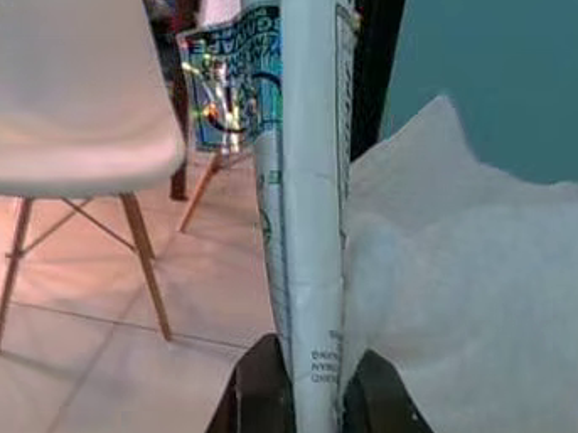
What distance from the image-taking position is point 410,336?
118 millimetres

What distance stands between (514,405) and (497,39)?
0.485 meters

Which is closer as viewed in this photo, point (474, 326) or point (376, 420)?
point (376, 420)

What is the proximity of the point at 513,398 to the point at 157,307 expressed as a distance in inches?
53.48

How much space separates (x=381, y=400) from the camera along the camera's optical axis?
81 millimetres

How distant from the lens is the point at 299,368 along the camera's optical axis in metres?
0.083

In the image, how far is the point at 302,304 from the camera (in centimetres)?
8.6

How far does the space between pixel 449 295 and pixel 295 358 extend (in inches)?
1.96

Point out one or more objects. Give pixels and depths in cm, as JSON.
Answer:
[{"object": "white tissue", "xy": [482, 310], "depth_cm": 12.7}]

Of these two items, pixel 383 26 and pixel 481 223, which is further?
pixel 383 26

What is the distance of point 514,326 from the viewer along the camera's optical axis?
5.07 inches

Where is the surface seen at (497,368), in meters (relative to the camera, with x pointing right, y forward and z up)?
(0.037, 0.125, -0.027)

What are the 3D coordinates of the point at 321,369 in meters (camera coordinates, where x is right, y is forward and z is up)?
(0.004, 0.083, -0.019)

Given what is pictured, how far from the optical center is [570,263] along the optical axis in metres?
0.135

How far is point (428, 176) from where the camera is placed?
5.43 inches

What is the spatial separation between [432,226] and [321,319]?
51 mm

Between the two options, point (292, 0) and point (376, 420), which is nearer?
point (376, 420)

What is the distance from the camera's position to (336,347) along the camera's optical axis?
0.086 m
